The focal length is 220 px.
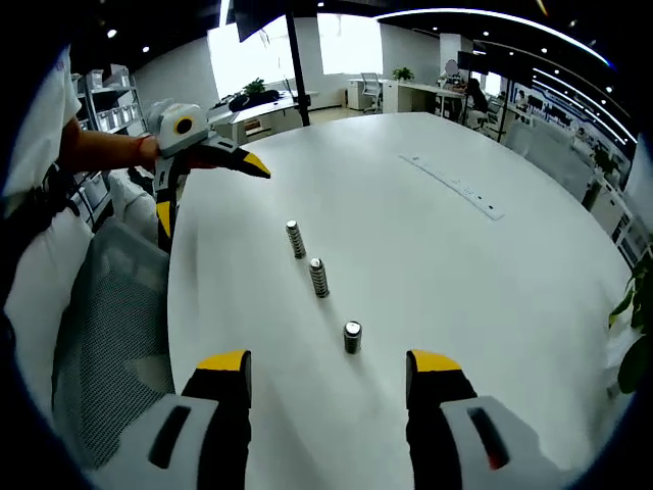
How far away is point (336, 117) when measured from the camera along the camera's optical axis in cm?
357.8

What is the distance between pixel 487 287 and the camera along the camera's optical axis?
233 mm

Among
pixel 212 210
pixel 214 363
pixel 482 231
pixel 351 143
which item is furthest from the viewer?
pixel 351 143

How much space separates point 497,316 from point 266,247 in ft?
1.12

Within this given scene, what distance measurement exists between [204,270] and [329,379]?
24.7 cm

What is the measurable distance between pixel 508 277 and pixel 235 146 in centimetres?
45.0

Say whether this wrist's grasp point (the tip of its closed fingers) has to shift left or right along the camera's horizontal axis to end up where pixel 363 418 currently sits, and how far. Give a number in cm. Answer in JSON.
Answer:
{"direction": "right", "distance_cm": 2.7}

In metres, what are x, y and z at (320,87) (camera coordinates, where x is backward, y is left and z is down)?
(-3.754, 0.214, -3.705)

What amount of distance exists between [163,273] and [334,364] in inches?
13.12

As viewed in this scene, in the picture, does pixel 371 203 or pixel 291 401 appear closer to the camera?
pixel 291 401

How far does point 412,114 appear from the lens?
853mm

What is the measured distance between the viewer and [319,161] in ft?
1.64

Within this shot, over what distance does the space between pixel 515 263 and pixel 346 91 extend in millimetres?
5340

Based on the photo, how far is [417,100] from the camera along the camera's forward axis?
2968mm

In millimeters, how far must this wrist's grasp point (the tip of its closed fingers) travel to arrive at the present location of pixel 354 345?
69

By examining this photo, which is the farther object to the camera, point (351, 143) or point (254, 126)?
point (254, 126)

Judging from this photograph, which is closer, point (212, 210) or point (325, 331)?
point (325, 331)

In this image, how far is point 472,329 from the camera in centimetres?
20.1

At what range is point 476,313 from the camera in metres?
0.21

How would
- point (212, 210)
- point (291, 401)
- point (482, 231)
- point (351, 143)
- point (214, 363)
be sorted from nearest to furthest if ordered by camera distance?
point (214, 363)
point (291, 401)
point (482, 231)
point (212, 210)
point (351, 143)

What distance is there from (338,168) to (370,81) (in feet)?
14.40

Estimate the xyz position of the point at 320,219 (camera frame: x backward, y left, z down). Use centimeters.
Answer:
(-34.8, 1.6, -5.5)

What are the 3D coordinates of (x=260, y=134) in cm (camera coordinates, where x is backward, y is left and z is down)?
(-297.3, 112.8, -192.9)

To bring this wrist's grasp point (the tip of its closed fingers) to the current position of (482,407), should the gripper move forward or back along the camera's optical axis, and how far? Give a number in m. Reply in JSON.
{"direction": "back", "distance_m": 0.080}

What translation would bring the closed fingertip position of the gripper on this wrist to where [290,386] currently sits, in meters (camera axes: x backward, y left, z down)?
(-0.060, 0.045, 0.072)

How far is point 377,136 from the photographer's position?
0.61 metres

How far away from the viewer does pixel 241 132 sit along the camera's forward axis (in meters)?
2.11
